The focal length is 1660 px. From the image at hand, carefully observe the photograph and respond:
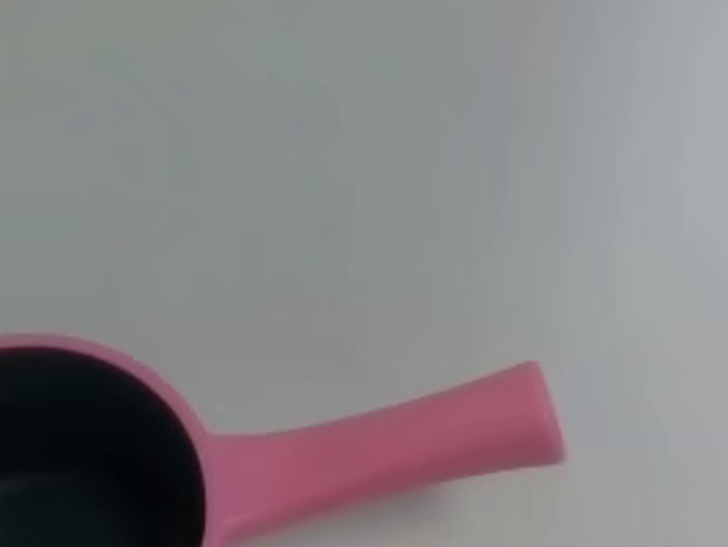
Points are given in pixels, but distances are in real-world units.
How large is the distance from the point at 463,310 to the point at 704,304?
6.2 cm

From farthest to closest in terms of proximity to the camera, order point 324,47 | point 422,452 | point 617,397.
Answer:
point 324,47, point 617,397, point 422,452

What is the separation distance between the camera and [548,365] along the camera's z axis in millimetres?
424

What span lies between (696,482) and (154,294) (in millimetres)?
144

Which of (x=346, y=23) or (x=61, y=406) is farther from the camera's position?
(x=346, y=23)

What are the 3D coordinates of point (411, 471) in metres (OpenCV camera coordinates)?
(0.010, 0.041, 0.342)

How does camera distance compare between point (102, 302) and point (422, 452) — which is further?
point (102, 302)

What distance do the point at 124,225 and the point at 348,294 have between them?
0.064 m

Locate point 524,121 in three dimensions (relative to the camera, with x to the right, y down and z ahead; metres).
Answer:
(0.045, -0.043, 0.473)

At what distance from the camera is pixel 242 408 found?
41.4cm

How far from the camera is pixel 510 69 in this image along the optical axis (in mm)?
486

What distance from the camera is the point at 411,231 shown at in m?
0.449

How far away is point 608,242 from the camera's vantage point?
448mm

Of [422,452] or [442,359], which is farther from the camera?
[442,359]

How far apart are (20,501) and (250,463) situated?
7.3cm

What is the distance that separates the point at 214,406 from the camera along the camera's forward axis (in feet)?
1.358

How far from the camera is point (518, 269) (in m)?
0.442

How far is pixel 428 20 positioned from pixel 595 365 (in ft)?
0.420

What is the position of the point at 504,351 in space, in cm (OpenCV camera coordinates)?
(3.6, 2.0, 42.6)

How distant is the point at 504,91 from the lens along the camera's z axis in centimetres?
48.0

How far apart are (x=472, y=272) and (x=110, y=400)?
0.118 metres

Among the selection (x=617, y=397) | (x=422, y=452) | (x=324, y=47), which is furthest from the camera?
(x=324, y=47)

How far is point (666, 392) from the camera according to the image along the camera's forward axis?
0.420 m
